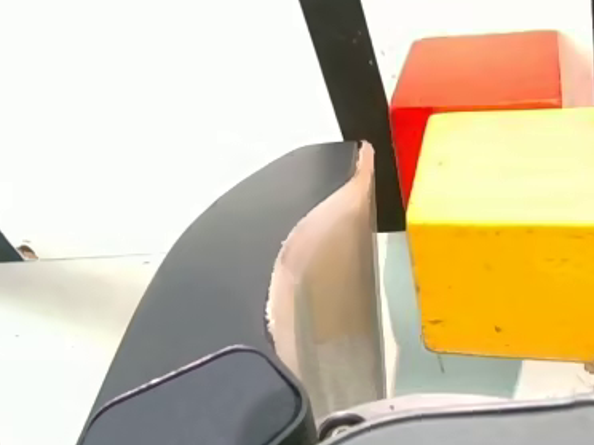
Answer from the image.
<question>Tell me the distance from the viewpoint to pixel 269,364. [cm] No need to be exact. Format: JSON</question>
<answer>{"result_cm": 7}</answer>
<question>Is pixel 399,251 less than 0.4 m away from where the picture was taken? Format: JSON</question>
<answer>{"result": true}</answer>
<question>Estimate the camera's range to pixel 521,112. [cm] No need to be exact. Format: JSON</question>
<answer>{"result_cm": 13}</answer>
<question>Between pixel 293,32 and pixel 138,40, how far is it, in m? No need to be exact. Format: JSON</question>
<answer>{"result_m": 0.05}</answer>
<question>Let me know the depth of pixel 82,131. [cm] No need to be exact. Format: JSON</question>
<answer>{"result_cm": 24}</answer>
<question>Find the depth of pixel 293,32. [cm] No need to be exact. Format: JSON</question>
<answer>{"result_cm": 19}</answer>
